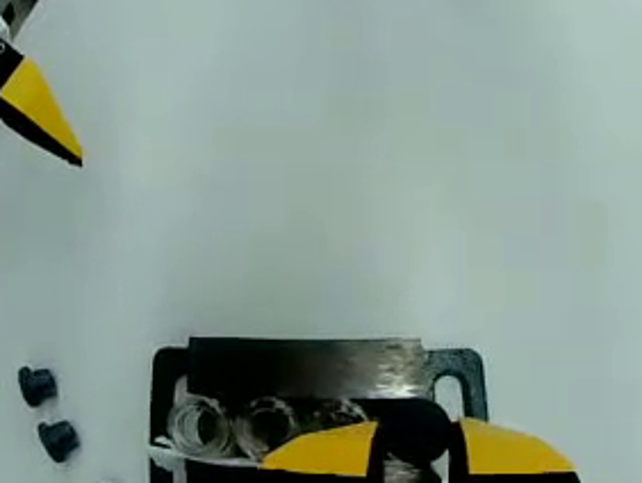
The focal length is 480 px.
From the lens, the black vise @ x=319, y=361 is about 6 in away.
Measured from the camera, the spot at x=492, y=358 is 8 in away.
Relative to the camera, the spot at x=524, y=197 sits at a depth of 9 in.
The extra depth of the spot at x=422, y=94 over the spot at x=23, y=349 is 2 in.
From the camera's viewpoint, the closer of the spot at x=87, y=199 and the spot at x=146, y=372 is the spot at x=146, y=372.
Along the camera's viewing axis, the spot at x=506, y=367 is 7 in out.
